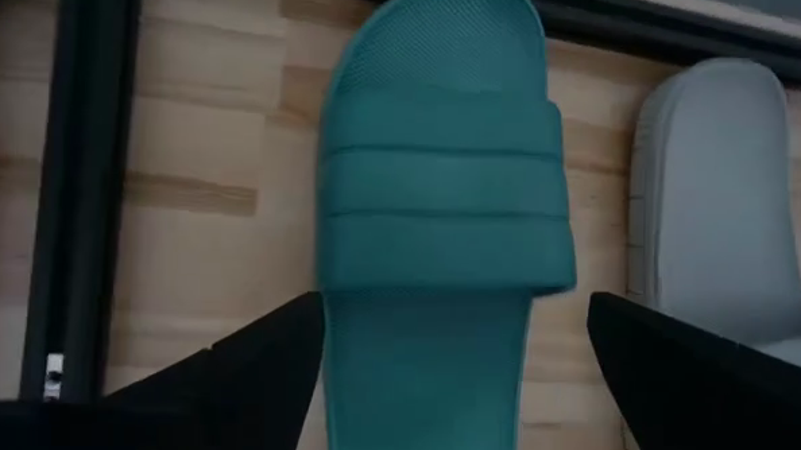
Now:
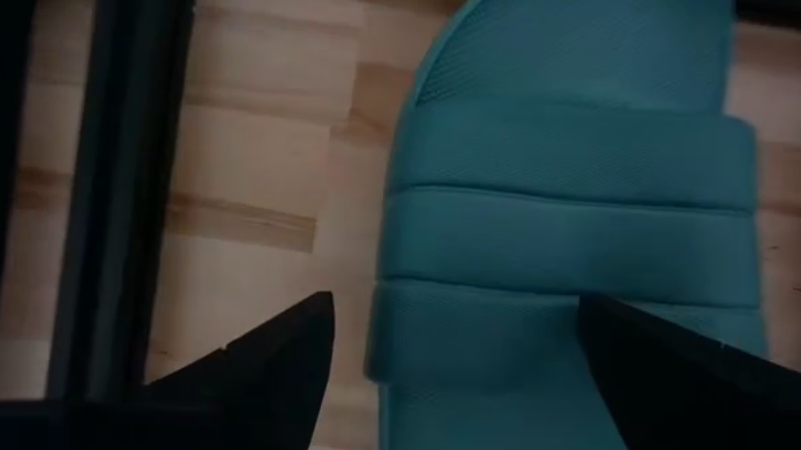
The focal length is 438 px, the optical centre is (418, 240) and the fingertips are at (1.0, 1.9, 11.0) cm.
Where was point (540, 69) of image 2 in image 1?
[422, 72]
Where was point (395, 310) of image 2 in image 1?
[334, 239]
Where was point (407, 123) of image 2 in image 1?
[331, 107]
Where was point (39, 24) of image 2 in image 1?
out of view
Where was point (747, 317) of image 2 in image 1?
[561, 228]
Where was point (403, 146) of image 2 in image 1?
[330, 123]
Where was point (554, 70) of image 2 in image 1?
[433, 73]
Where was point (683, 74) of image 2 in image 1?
[517, 76]
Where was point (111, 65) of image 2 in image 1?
[76, 64]
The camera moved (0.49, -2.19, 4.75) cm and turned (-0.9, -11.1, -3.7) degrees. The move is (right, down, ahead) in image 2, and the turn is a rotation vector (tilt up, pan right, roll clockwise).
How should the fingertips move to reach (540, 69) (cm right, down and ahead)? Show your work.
Match in image 1: (422, 72)
Lens distortion: small
With the camera's turn undone = (422, 72) rotated by (0.9, 11.1, 3.7) degrees = (520, 63)
Disparity in x = 520 - 540 = -20 px
Pixels from centre = 520 - 418 = 102 px
Depth = (focal length × move right - pixels from centre × move ahead) / disparity = (438 × 0.49 - 102 × 4.75) / (-20) = (214.62 - 484.5) / (-20) = -269.88 / (-20) = 13.5 cm
Right of the camera = (x - centre x) × depth / focal length = (540 - 418) × 13.5 / 438 = 3.8 cm
Down from the camera = (y - centre y) × depth / focal length = (69 - 240) × 13.5 / 438 = -5.3 cm
Offset = (right, down, depth) - fingertips = (3.8, -5.3, 13.5) - (1.0, 1.9, 11.0) = (2.8, -7.2, 2.5) cm
Would the fingertips close on that exact spot? no
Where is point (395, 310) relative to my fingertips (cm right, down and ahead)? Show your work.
Match in image 1: (334, 239)
Lens distortion: small
With the camera's turn undone = (334, 239) rotated by (0.9, 11.1, 3.7) degrees = (420, 230)
Disparity in y = 230 - 310 = -80 px
Pixels from centre = 230 - 240 = -10 px
Depth = (focal length × move down - pixels from centre × move ahead) / disparity = (438 × (-2.19) - (-10) × 4.75) / (-80) = (-959.22 - (-47.5)) / (-80) = -911.72 / (-80) = 11.4 cm
Right of the camera = (x - centre x) × depth / focal length = (395 - 418) × 11.4 / 438 = -0.6 cm
Down from the camera = (y - centre y) × depth / focal length = (310 - 240) × 11.4 / 438 = 1.8 cm
Offset = (right, down, depth) - fingertips = (-0.6, 1.8, 11.4) - (1.0, 1.9, 11.0) = (-1.6, -0.1, 0.4) cm
Would the fingertips close on that exact spot? yes
